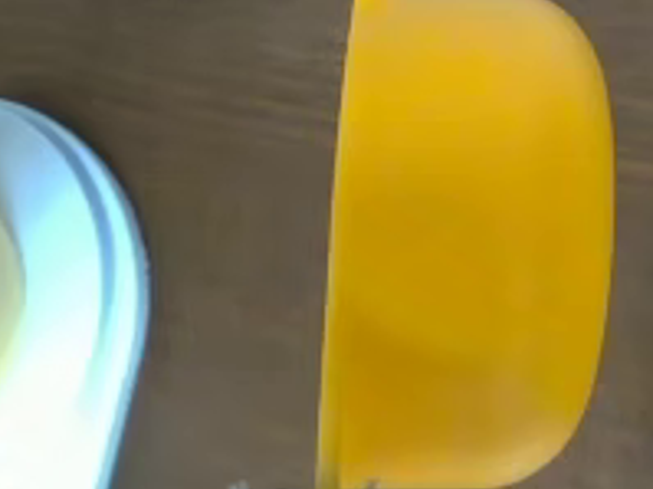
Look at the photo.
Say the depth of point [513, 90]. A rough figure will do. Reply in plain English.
Close to 104 millimeters.
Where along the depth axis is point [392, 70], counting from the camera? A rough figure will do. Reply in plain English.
The camera is 104 millimeters from point [392, 70].
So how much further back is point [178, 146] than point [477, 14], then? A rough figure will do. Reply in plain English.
By about 278 millimeters.
